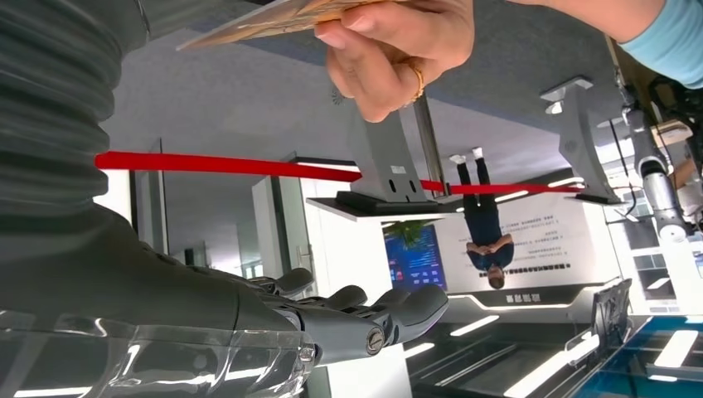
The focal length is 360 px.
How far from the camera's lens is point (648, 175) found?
150.6 centimetres

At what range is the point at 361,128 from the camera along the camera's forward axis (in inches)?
48.84

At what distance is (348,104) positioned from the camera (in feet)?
4.241

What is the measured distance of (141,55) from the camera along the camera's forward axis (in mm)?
1712

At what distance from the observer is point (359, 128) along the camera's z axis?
49.31 inches

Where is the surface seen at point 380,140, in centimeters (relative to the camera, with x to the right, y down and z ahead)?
(10.5, -21.8, 124.4)

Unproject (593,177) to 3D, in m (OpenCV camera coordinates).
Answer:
(1.858, -0.195, 2.702)

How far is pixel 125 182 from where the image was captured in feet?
9.210

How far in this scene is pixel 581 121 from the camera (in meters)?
2.784

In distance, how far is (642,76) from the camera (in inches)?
64.32

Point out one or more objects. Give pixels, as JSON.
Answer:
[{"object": "ID card", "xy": [266, 18]}]
